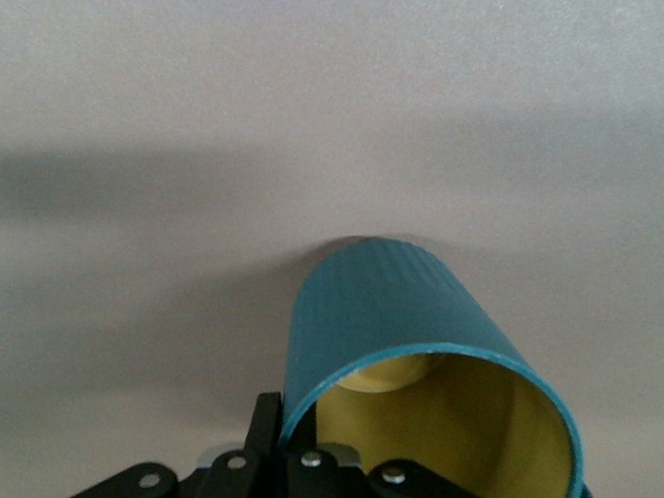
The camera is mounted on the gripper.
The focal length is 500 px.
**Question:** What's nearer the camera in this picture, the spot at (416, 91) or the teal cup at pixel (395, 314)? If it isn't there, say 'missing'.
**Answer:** The teal cup at pixel (395, 314)

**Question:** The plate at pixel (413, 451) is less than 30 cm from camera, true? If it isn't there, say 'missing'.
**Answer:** missing

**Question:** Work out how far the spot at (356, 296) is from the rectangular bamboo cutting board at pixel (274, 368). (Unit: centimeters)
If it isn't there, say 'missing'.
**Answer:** missing

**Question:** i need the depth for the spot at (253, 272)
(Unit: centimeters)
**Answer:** 21.8 cm

